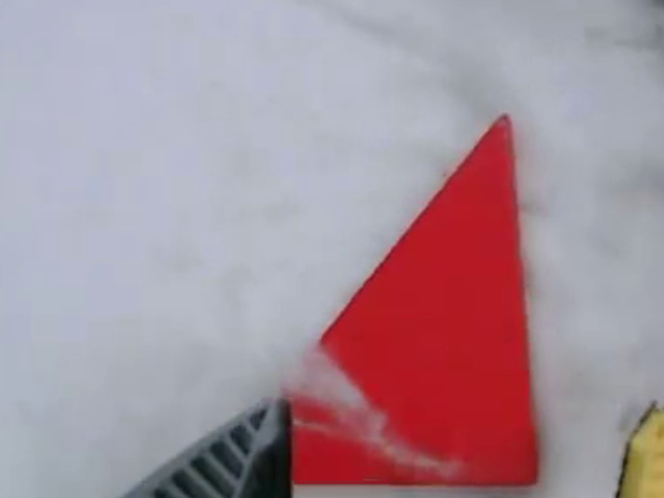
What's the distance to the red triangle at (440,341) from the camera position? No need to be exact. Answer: ~15 centimeters
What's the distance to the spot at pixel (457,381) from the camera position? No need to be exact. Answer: ~15 centimeters
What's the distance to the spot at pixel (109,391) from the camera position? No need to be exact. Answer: ~18 centimeters
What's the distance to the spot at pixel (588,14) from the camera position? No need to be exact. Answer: ~14 centimeters
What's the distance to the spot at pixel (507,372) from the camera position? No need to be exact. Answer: ~15 centimeters
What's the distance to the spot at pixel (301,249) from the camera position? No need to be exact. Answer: ~16 centimeters
